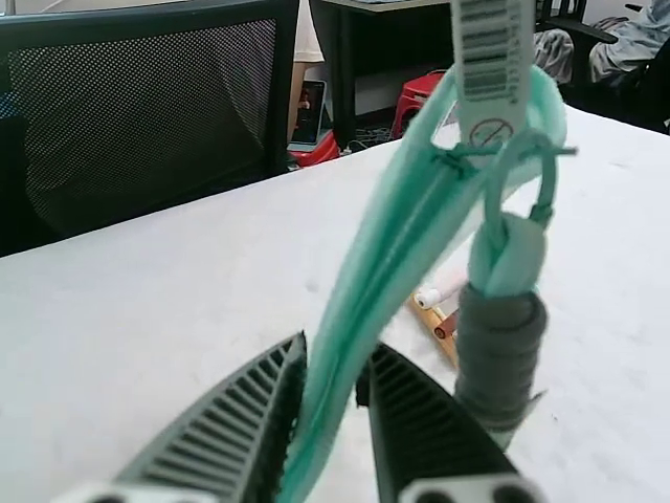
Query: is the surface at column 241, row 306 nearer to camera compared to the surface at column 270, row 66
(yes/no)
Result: yes
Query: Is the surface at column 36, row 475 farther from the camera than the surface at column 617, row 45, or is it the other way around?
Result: surface at column 617, row 45
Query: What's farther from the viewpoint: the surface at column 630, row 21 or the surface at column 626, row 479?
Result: surface at column 630, row 21
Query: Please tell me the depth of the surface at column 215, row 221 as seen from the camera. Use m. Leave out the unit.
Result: 0.476
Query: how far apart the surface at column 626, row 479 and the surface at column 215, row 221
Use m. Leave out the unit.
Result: 0.388
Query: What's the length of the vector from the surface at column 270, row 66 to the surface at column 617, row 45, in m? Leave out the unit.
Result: 1.364
